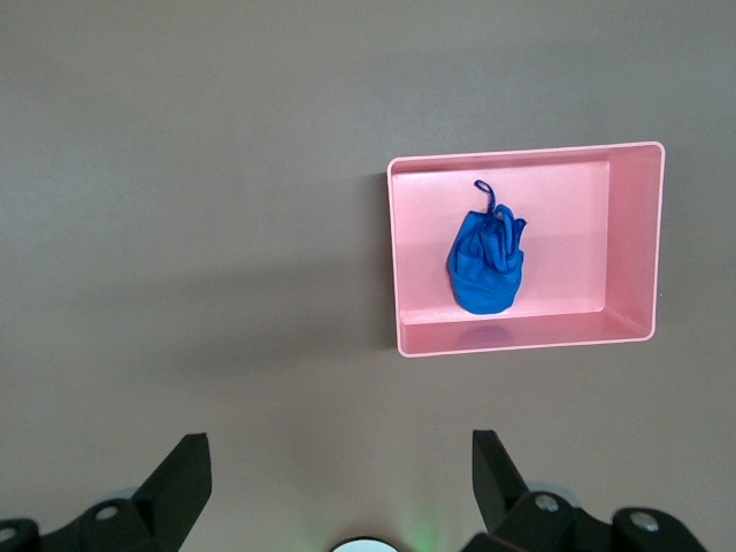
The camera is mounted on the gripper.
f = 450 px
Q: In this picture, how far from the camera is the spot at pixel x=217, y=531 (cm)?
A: The camera is 71.4 cm from the spot at pixel x=217, y=531.
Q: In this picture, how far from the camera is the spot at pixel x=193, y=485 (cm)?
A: The camera is 13.6 cm from the spot at pixel x=193, y=485.
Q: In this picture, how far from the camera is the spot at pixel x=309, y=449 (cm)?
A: The camera is 68.4 cm from the spot at pixel x=309, y=449.
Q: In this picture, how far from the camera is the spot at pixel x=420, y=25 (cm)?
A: The camera is 56.6 cm from the spot at pixel x=420, y=25.
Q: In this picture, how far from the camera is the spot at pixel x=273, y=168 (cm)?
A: The camera is 60.3 cm from the spot at pixel x=273, y=168.
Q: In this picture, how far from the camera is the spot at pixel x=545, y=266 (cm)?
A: The camera is 63.0 cm from the spot at pixel x=545, y=266.
